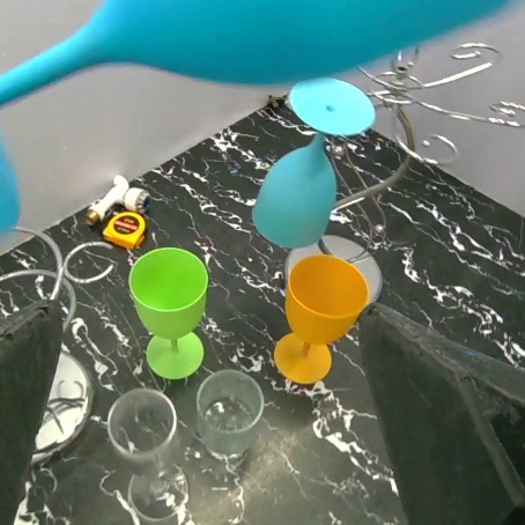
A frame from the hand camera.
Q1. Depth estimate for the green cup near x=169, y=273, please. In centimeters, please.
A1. approximately 55.8 centimeters

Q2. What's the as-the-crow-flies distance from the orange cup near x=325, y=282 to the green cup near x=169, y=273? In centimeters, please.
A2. approximately 17.5 centimeters

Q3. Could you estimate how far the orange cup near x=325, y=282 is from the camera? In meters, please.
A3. approximately 0.562 meters

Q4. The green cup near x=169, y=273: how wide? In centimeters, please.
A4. approximately 6.8 centimeters

